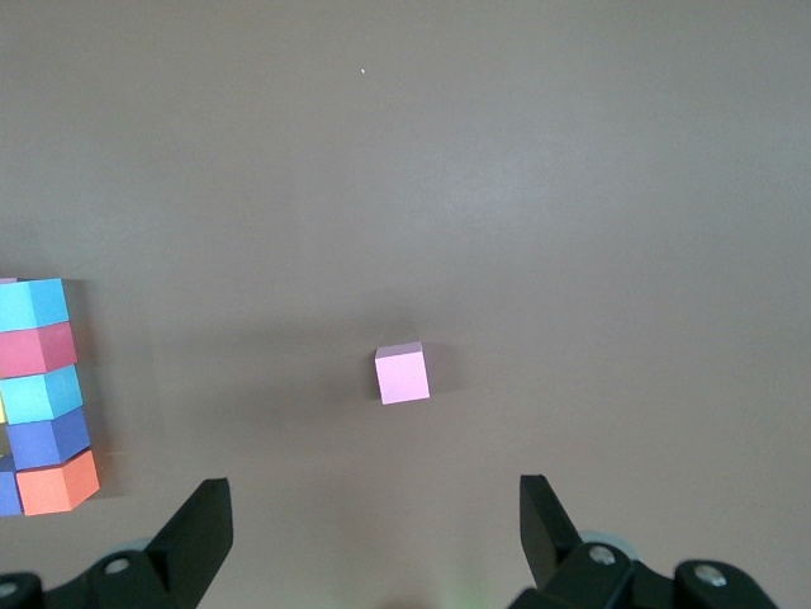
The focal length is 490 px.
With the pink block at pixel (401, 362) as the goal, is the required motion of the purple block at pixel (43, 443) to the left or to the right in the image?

Right

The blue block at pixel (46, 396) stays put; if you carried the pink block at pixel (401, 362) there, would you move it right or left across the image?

Left

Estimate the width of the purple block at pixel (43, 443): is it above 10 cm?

No

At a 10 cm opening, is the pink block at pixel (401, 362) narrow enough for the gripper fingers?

Yes

